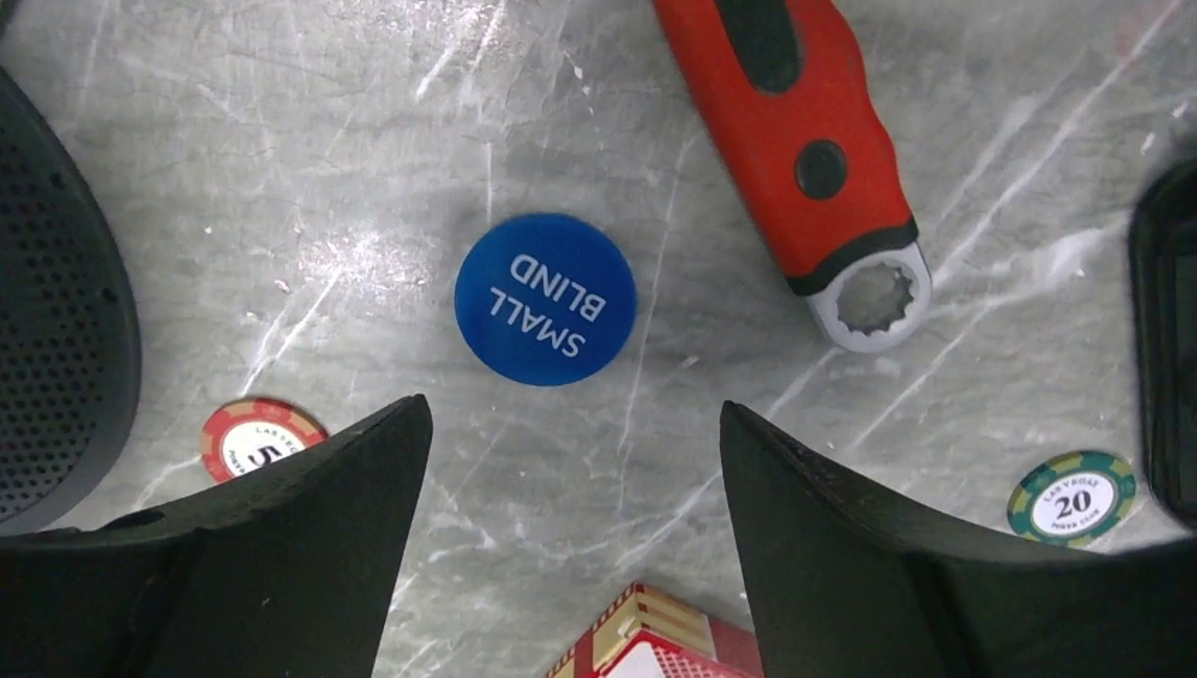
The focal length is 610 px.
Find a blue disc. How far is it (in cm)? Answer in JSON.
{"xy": [546, 286], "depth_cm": 16.2}
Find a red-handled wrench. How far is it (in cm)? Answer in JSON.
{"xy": [767, 52], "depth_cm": 12.9}
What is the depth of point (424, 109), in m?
0.147
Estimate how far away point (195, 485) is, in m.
0.192
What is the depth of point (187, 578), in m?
0.062
